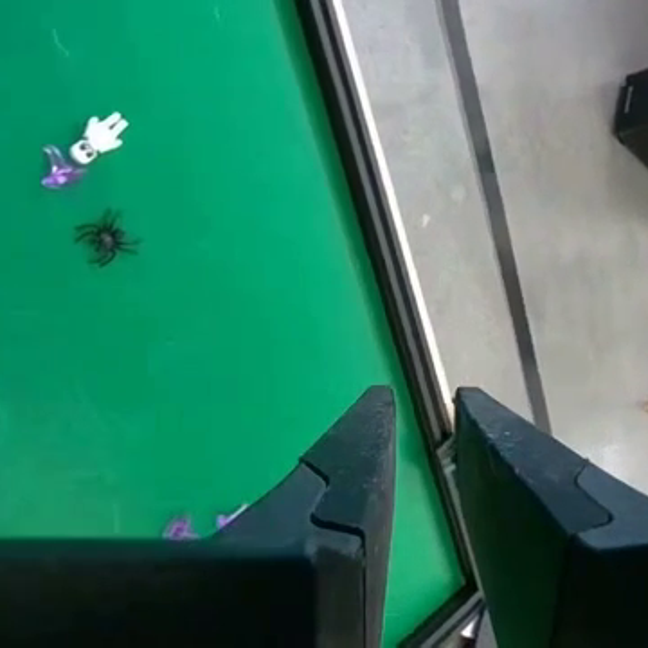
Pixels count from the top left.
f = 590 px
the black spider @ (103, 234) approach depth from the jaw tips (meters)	0.235
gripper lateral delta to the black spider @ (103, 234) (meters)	left by 0.172
